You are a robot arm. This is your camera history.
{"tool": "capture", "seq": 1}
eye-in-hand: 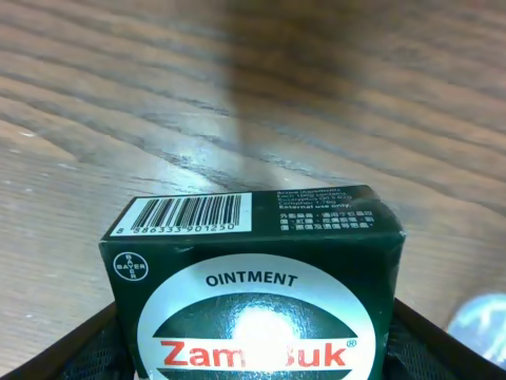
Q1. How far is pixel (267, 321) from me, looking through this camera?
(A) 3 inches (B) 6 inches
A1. A

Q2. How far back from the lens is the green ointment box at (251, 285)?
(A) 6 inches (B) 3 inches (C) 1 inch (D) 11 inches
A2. B

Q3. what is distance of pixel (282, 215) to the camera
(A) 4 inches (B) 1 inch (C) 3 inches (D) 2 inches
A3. C

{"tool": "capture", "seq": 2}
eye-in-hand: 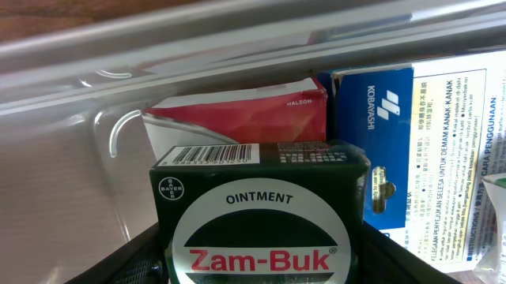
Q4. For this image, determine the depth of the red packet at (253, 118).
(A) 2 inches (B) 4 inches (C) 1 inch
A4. B

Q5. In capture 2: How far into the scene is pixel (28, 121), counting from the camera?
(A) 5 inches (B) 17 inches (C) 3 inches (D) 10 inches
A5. A

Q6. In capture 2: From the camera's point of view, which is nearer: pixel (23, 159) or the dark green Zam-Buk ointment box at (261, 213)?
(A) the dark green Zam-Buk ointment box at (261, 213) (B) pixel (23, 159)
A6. A

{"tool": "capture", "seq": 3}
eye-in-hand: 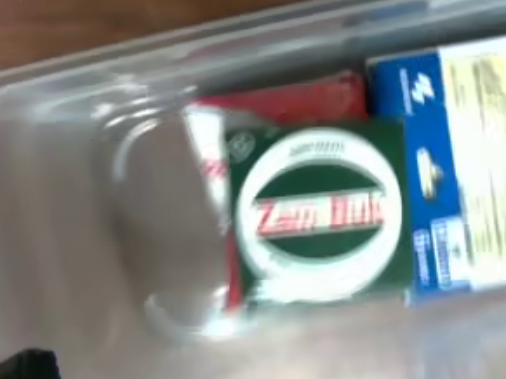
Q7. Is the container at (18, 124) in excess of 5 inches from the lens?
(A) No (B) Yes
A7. B

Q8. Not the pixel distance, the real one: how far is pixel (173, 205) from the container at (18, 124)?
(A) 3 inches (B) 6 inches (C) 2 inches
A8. A

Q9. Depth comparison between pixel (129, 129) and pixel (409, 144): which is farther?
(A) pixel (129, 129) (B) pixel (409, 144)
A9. A

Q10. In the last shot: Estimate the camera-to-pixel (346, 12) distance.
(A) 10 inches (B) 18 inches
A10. A

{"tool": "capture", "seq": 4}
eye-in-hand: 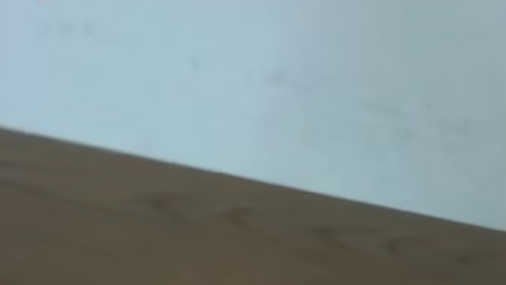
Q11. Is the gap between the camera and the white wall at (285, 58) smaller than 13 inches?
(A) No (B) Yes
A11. A

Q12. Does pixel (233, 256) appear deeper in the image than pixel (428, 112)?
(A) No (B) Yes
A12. A

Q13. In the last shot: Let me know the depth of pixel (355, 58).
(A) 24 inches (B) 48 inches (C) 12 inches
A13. A

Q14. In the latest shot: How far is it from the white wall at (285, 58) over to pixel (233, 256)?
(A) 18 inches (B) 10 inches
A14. B

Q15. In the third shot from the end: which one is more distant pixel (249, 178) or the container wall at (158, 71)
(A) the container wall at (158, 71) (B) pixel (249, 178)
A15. A

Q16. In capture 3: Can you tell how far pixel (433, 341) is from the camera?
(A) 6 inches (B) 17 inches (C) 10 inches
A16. C

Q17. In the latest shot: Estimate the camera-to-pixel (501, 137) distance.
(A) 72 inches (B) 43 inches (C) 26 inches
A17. C

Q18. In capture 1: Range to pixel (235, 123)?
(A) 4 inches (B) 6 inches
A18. B

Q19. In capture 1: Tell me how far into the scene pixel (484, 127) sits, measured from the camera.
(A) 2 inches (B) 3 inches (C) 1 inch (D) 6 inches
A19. D

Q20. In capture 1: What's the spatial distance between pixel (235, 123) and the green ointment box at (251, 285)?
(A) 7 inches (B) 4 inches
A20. B

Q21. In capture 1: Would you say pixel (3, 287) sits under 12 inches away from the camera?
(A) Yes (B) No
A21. A

